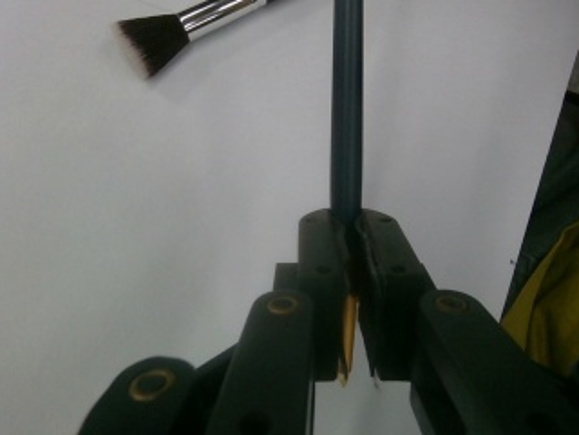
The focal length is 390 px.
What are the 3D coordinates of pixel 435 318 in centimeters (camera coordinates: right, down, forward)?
(2.5, 1.7, 6.6)

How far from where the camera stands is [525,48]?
216 millimetres

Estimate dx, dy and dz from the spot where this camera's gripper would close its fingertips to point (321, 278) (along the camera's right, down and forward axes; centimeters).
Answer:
(-0.9, 0.4, -3.6)

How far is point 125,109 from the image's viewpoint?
191 millimetres

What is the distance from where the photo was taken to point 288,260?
0.596 feet

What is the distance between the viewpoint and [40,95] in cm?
19.0

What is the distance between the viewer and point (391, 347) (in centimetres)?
7.8

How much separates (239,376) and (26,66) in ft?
0.671

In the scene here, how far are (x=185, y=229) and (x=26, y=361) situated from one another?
3.26 inches

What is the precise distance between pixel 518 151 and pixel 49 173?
231mm

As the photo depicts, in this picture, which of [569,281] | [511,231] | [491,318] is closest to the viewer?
[491,318]

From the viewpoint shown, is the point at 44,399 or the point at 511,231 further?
the point at 511,231

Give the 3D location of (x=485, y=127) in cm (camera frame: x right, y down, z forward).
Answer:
(10.5, -4.8, 20.3)

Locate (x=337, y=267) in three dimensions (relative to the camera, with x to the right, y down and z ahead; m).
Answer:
(0.010, 0.010, 0.079)

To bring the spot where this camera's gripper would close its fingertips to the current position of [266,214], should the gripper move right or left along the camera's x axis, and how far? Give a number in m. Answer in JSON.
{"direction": "left", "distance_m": 0.025}

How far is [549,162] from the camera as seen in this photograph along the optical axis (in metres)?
0.280

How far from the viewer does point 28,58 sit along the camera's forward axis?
193mm

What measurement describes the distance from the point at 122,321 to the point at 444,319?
0.147 meters

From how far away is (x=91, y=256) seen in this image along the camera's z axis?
0.176 meters

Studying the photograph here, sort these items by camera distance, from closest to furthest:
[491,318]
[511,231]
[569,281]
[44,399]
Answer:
[491,318]
[44,399]
[511,231]
[569,281]

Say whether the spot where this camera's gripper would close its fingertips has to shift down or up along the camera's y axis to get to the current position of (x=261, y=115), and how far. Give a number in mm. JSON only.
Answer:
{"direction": "up", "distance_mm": 58}

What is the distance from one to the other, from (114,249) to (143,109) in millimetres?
68

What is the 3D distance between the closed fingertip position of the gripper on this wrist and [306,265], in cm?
3.4

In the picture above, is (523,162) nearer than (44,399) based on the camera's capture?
No

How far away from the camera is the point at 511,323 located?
257 millimetres

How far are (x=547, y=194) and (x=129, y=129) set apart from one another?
0.284 meters
